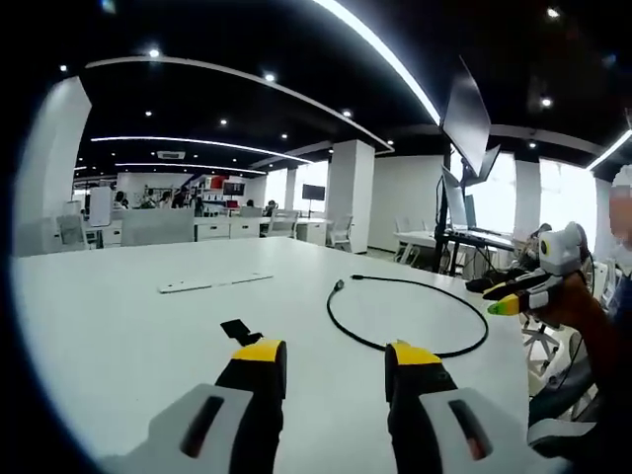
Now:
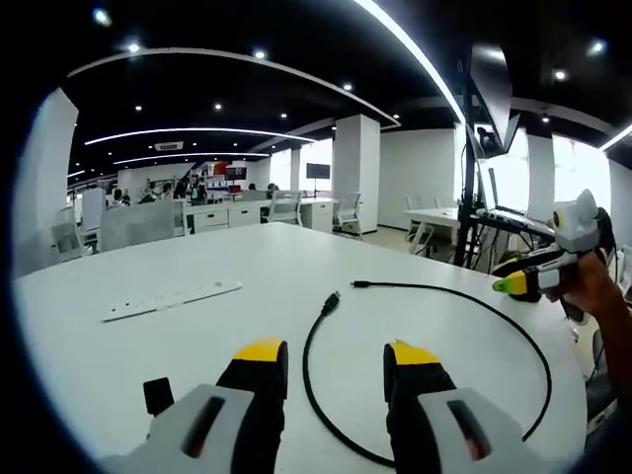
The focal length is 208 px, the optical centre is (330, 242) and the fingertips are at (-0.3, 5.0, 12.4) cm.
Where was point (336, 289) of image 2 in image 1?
[339, 279]
